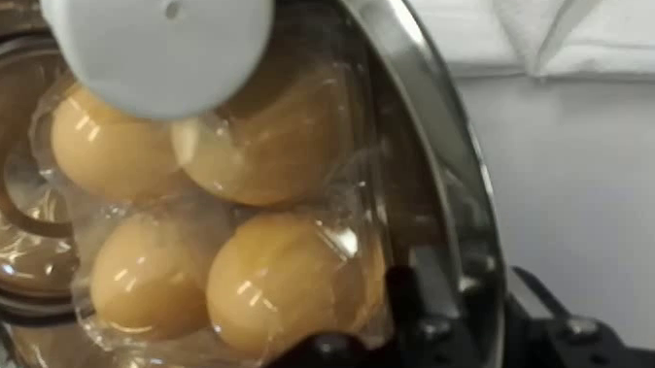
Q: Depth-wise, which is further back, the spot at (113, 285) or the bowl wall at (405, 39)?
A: Looks like the spot at (113, 285).
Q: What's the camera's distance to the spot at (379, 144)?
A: About 177mm from the camera.
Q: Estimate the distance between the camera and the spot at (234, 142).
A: Roughly 173mm from the viewpoint.
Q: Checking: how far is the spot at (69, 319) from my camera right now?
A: The spot at (69, 319) sits about 237mm away.
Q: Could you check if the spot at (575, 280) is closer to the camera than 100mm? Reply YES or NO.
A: NO
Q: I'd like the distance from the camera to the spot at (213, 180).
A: It's about 182mm away.
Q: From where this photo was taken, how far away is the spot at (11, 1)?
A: 211mm from the camera.
